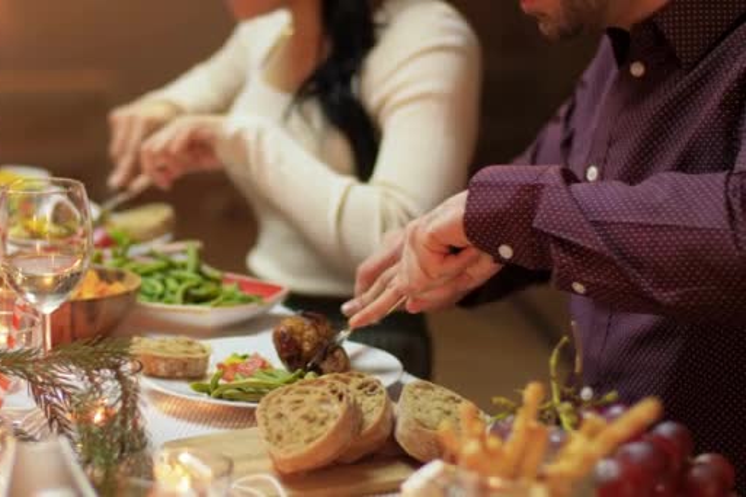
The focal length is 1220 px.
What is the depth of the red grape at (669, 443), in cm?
80.5
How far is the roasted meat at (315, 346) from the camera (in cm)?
133.6
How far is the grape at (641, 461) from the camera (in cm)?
78.0
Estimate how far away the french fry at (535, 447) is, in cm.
73.5
